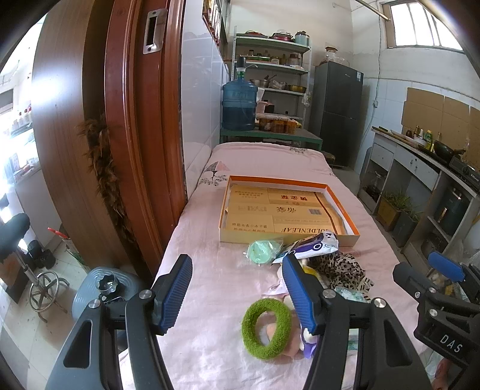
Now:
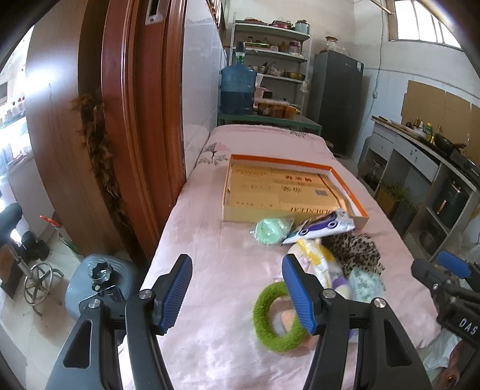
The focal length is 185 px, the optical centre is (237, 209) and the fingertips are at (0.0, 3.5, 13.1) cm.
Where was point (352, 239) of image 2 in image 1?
[337, 259]
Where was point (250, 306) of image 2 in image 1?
[240, 319]
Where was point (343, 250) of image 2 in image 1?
[329, 269]
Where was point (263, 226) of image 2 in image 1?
[255, 247]
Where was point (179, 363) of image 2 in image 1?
[177, 366]
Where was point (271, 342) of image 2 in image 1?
[256, 350]
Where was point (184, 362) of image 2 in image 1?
[181, 366]
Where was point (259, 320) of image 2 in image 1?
[246, 331]
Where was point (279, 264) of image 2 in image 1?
[269, 282]
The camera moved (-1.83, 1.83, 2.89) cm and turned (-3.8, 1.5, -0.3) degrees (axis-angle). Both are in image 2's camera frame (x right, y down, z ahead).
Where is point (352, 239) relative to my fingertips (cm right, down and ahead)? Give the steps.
Same point in image 1: (337, 259)
Lens distortion: too large to triangulate
Depth ≈ 22.7 cm
Right of the camera ≈ 16.5 cm
Down from the camera ≈ 4.3 cm
From the fingertips = (right, down, depth) − fingertips = (16.5, 4.3, 22.7) − (0.0, 3.5, 13.1) = (16.5, 0.8, 9.6) cm
Between the fingers? no
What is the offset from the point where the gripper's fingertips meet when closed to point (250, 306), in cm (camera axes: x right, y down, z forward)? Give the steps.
Same point in image 1: (240, 319)
Lens distortion: too large to triangulate
Depth ≈ 20.2 cm
Right of the camera ≈ 1.6 cm
Down from the camera ≈ 11.7 cm
From the fingertips = (right, down, depth) − fingertips = (1.6, 11.7, 20.2) − (0.0, 3.5, 13.1) = (1.6, 8.2, 7.1) cm
Between the fingers? no
